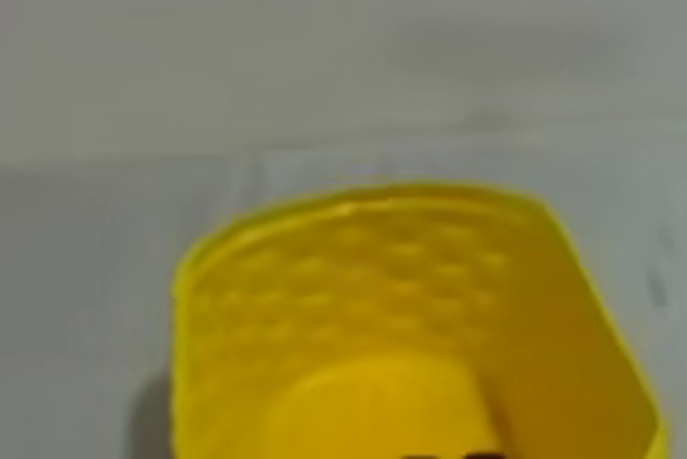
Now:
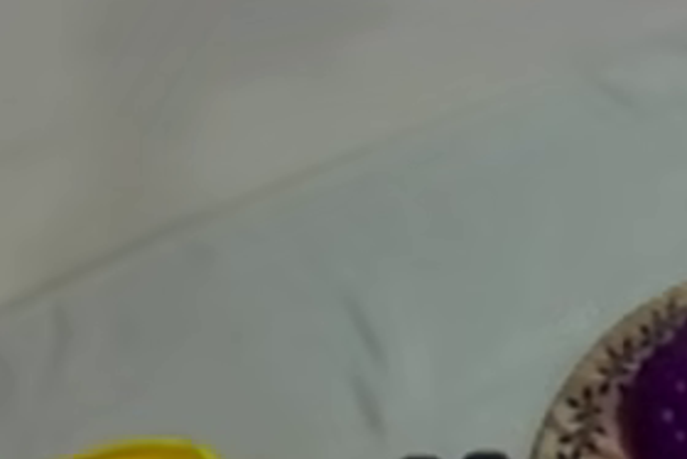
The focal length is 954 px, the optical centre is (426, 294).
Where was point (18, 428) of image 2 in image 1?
hidden
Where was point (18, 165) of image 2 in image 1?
[396, 13]
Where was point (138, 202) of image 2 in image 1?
[484, 89]
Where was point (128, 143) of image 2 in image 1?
[496, 29]
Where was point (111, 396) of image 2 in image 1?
hidden
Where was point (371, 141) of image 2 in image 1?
out of view
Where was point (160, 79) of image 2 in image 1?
out of view
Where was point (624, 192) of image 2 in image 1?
out of view
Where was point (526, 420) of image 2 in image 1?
out of view
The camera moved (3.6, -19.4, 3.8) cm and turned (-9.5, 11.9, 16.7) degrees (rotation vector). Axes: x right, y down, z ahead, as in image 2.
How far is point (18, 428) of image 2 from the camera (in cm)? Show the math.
Match in image 1: hidden, so can't triangulate
Depth by eye ≈ 57.1 cm
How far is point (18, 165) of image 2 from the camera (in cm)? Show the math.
Match in image 1: (396, 13)
Lens distortion: too large to triangulate
Depth by eye ≈ 57.2 cm
